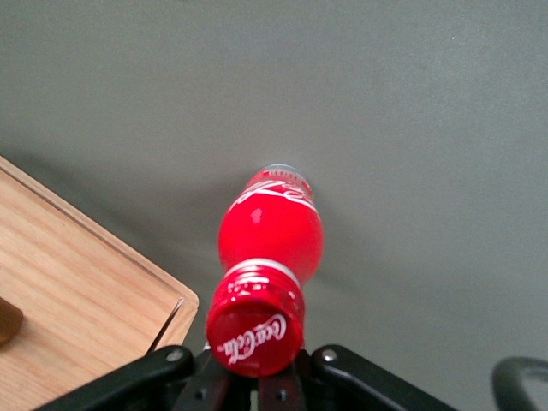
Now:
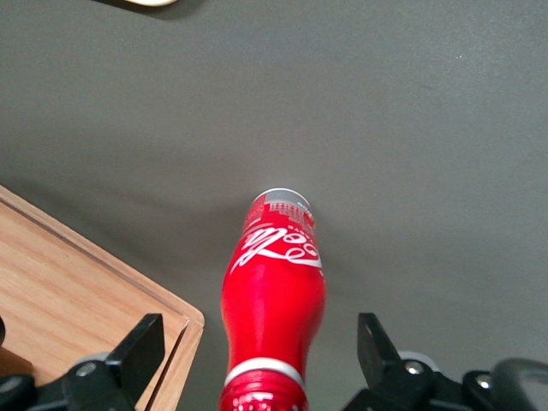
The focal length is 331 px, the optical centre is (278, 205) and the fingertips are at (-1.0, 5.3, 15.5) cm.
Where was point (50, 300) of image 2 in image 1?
[44, 261]
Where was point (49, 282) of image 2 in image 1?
[44, 245]
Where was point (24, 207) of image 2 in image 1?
[23, 178]
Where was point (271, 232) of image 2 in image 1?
[269, 182]
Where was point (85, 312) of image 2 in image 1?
[78, 275]
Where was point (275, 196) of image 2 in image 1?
[274, 167]
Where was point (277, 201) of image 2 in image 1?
[276, 170]
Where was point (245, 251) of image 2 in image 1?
[243, 194]
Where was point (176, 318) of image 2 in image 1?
[171, 294]
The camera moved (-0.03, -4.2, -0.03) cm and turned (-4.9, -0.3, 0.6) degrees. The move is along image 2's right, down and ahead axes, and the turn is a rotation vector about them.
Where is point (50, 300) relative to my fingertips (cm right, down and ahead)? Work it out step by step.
In image 1: (44, 261)
Lens distortion: small
Without the rotation = (44, 261) rotated by (4.9, 0.3, -0.6) degrees = (50, 234)
Disparity in y = 234 − 300 = -66 px
Pixels from centre = 234 − 205 = 29 px
Depth = (focal length × move down − pixels from centre × move ahead) / disparity = (331 × (-4.2) − 29 × (-0.03)) / (-66) = (-1390.2 − (-0.87)) / (-66) = -1389.33 / (-66) = 21.1 cm
Right of the camera ≈ -14.7 cm
Down from the camera ≈ 6.2 cm
From the fingertips = (right, down, depth) − fingertips = (-14.7, 6.2, 21.1) − (-1.0, 5.3, 15.5) = (-13.7, 0.9, 5.6) cm
Between the fingers? no
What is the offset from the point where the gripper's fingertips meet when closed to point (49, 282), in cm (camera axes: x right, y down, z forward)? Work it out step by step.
In image 1: (44, 245)
Lens distortion: small
Without the rotation = (44, 245) rotated by (4.9, 0.3, -0.6) degrees = (48, 219)
Disparity in y = 219 − 282 = -63 px
Pixels from centre = 219 − 205 = 14 px
Depth = (focal length × move down − pixels from centre × move ahead) / disparity = (331 × (-4.2) − 14 × (-0.03)) / (-63) = (-1390.2 − (-0.42)) / (-63) = -1389.78 / (-63) = 22.1 cm
Right of the camera ≈ -15.5 cm
Down from the camera ≈ 5.2 cm
From the fingertips = (right, down, depth) − fingertips = (-15.5, 5.2, 22.1) − (-1.0, 5.3, 15.5) = (-14.5, -0.1, 6.6) cm
Between the fingers? no
